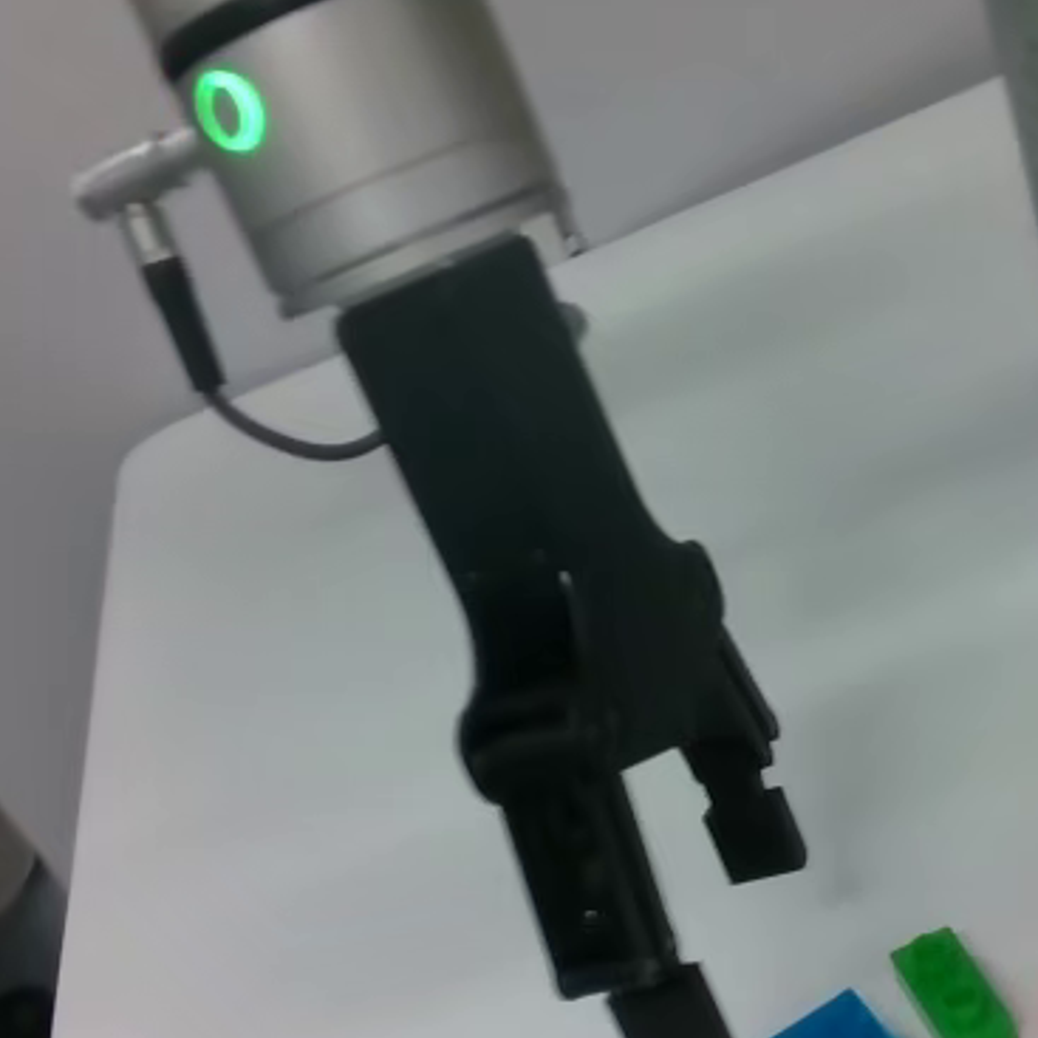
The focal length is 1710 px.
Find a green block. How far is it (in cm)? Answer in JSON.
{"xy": [974, 1028], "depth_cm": 36.8}
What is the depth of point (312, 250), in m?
0.294
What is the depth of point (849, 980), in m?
0.402
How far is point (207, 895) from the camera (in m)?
0.509
